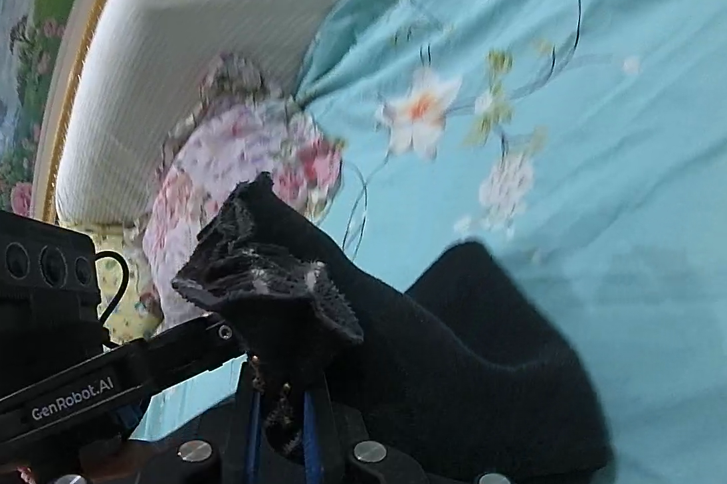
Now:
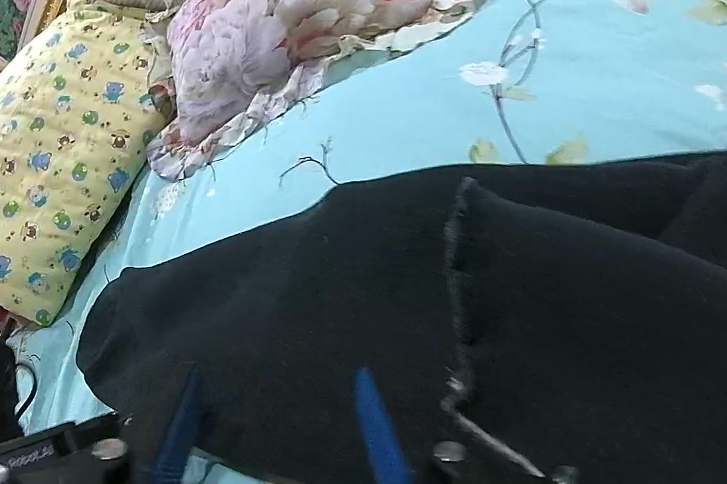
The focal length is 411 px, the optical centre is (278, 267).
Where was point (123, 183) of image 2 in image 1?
hidden
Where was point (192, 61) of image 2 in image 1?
[163, 274]
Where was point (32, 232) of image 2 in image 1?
hidden
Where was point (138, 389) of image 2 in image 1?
out of view
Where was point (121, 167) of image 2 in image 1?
hidden
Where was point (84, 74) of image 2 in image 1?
hidden
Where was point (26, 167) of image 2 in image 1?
hidden
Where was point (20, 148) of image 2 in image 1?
hidden
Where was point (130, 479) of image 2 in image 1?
on the gripper
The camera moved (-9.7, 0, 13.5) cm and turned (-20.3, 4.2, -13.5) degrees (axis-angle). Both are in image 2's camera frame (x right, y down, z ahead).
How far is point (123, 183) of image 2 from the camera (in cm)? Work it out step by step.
In image 1: hidden, so can't triangulate
Depth by eye ≈ 58.0 cm
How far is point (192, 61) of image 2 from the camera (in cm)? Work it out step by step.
In image 1: (163, 274)
Lens distortion: too large to triangulate
Depth by eye ≈ 46.7 cm
